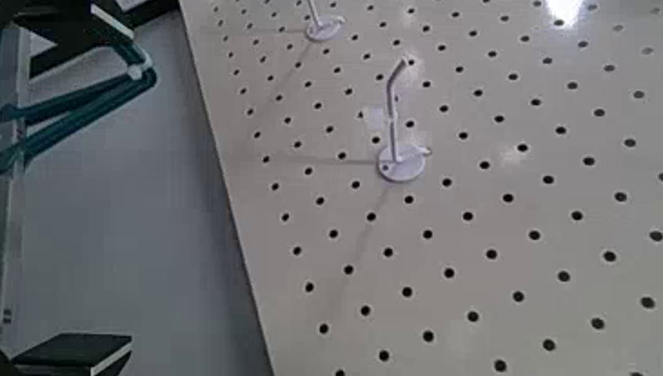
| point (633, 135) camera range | 10.3 inches |
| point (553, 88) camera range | 11.5 inches |
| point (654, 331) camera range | 8.2 inches |
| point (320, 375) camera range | 9.4 inches |
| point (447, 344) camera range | 9.0 inches |
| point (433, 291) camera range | 9.6 inches |
